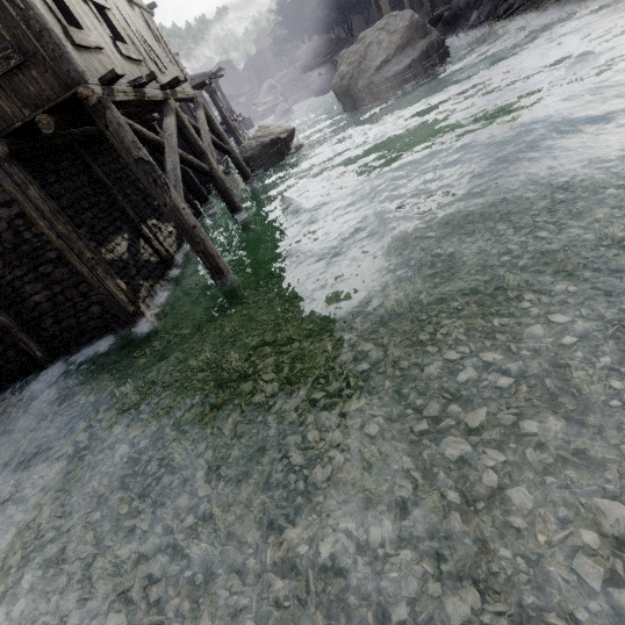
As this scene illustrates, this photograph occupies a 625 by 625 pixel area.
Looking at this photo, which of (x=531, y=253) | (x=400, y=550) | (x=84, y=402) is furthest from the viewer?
(x=84, y=402)

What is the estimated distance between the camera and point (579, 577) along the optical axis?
2432 millimetres

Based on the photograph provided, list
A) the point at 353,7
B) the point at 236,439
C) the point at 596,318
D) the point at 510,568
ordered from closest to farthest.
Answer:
1. the point at 510,568
2. the point at 596,318
3. the point at 236,439
4. the point at 353,7

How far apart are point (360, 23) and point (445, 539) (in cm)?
9823

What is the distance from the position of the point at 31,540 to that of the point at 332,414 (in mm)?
4266

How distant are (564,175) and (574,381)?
4.74m

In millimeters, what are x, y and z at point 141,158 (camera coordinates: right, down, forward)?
(-3347, -3000, 7323)

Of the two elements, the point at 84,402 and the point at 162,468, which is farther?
the point at 84,402

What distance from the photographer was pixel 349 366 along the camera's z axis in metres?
5.10

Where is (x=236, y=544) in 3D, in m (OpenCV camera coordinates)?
(-0.76, 2.31, 3.67)

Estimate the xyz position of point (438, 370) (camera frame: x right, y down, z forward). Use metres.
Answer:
(1.49, 0.68, 4.37)

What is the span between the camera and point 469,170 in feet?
28.4

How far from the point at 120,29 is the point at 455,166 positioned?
927cm

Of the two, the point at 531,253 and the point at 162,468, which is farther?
the point at 531,253

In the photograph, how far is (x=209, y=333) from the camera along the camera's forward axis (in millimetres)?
7703

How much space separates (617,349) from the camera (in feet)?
11.8

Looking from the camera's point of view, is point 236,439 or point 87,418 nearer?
point 236,439

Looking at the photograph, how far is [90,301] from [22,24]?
5033mm

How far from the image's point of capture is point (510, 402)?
366 cm

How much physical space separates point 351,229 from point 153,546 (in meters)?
7.32

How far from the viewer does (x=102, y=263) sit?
27.0 feet

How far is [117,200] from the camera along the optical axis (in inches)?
393

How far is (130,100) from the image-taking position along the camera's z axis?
26.8ft
